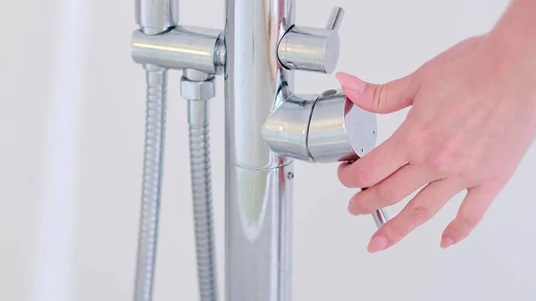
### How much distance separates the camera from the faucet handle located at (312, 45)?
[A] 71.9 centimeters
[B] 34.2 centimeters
A

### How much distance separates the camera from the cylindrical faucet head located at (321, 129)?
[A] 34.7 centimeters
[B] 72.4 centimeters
B

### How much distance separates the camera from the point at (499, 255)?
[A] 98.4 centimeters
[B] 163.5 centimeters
A

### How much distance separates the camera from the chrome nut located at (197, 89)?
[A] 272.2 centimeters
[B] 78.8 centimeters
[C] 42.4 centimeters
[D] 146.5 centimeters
B

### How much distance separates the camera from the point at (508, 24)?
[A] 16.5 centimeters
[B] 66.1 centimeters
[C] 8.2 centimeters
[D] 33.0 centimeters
B

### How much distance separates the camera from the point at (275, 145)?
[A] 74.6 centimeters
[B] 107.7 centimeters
A

